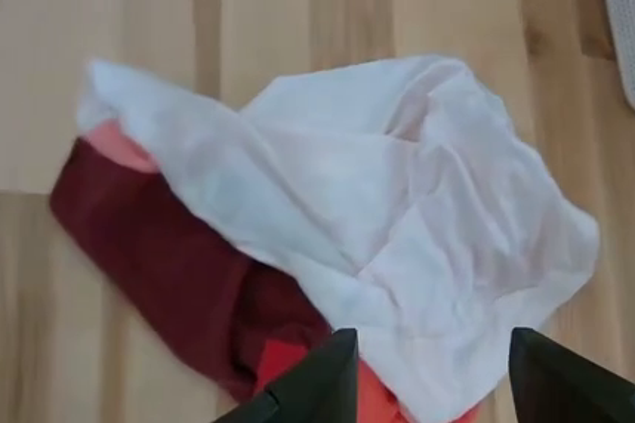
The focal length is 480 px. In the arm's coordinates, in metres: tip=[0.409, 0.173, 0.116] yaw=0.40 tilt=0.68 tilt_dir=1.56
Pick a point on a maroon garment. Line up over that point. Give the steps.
Maroon garment: pixel (219, 303)
Where the gripper would land: (329, 372)
Offset right in the picture ≈ -0.049 m
Offset up in the picture ≈ 0.024 m
Picture right, in the arm's axes = (cos(yaw), sin(yaw)) = (cos(0.40), sin(0.40)) = (0.921, 0.389)
Picture up, in the arm's axes = (-sin(yaw), cos(yaw)) = (-0.389, 0.921)
Move = offset right × picture right + offset up × picture up = -0.049 × (0.921, 0.389) + 0.024 × (-0.389, 0.921) = (-0.054, 0.003) m
Target = tip + move = (0.409, 0.173) + (-0.054, 0.003) = (0.355, 0.176) m
Distance to move = √((-0.054)² + 0.003²) = 0.054 m
Lined up before moving (within 0.02 m)? 0.054 ≥ 0.02, so no
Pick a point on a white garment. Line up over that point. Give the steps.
White garment: pixel (370, 182)
Where the gripper would land: (329, 372)
Offset right in the picture ≈ 0.013 m
Offset up in the picture ≈ 0.087 m
Picture right, in the arm's axes = (cos(yaw), sin(yaw)) = (cos(0.40), sin(0.40)) = (0.921, 0.389)
Picture up, in the arm's axes = (-sin(yaw), cos(yaw)) = (-0.389, 0.921)
Move = offset right × picture right + offset up × picture up = 0.013 × (0.921, 0.389) + 0.087 × (-0.389, 0.921) = (-0.022, 0.085) m
Target = tip + move = (0.409, 0.173) + (-0.022, 0.085) = (0.387, 0.258) m
Distance to move = √((-0.022)² + 0.085²) = 0.088 m
Lined up before moving (within 0.02 m)? 0.088 ≥ 0.02, so no
